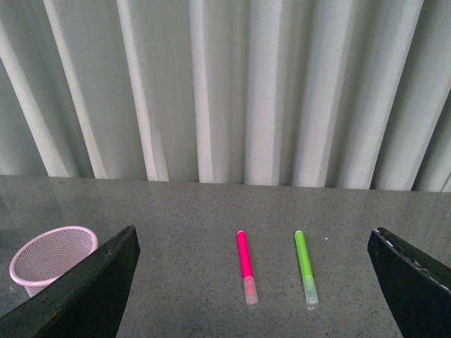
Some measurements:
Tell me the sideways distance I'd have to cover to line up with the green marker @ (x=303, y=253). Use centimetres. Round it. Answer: right 11 centimeters
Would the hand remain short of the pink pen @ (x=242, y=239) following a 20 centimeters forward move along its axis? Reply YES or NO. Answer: YES
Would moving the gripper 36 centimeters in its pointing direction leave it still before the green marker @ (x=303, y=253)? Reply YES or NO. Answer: NO
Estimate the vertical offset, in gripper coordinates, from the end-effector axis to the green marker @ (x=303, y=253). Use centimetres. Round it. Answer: down 26 centimeters
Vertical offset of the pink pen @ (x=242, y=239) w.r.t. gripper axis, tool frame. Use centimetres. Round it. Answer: down 26 centimeters
